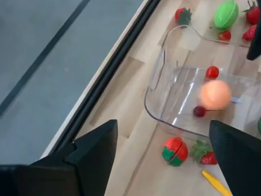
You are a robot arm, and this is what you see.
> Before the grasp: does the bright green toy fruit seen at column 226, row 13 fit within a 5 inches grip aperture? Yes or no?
Yes
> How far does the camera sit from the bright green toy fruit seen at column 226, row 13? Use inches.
I'd estimate 15.3 inches.
